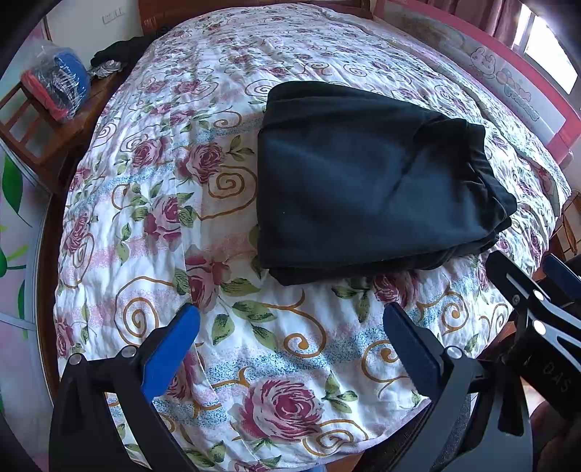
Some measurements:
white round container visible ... No
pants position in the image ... (367, 181)
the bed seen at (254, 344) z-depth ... 6.4 inches
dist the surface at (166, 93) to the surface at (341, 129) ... 16.1 inches
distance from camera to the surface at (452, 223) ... 6.4 inches
